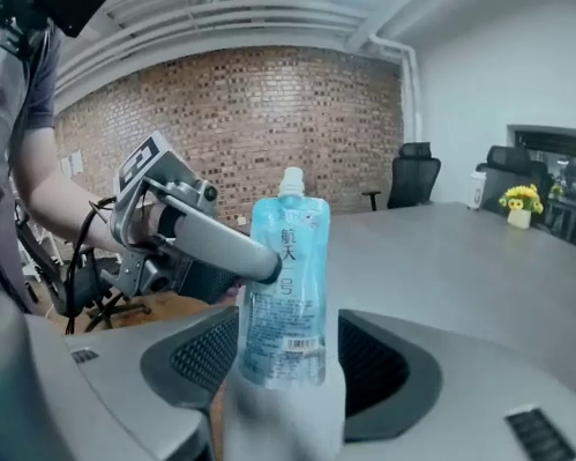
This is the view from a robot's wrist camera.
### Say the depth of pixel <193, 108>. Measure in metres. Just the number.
1.46

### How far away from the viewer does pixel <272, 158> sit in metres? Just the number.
1.79

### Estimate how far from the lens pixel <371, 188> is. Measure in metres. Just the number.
2.09

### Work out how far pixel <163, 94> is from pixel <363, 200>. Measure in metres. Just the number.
2.70

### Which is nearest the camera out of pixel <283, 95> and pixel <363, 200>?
pixel <283, 95>

